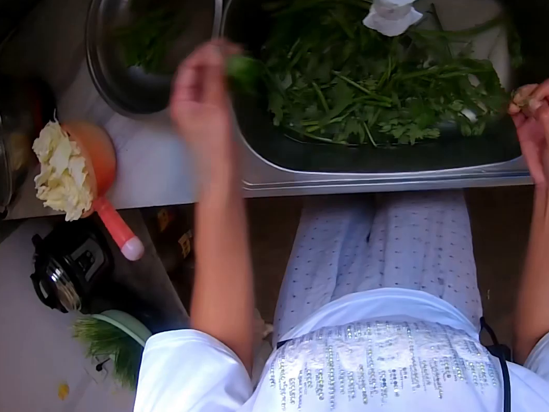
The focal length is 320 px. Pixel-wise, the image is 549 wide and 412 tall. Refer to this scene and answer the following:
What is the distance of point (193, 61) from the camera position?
280 mm

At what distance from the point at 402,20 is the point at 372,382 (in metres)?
0.271

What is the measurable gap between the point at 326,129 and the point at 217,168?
294 millimetres

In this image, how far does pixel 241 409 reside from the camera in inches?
8.87

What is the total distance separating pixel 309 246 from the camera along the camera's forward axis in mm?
574

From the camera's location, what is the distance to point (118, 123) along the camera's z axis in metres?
0.522

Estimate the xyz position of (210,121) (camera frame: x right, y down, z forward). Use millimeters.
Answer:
(-61, -76, 285)

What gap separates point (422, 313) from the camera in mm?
350

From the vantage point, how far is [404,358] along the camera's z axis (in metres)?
0.236

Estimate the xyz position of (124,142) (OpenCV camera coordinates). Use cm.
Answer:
(-27.8, -10.9, 52.9)

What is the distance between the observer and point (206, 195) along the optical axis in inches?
12.01

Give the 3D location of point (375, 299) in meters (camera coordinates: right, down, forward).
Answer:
(0.124, 0.119, 0.380)

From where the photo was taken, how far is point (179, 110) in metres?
0.290

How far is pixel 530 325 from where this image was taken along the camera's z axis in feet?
0.912
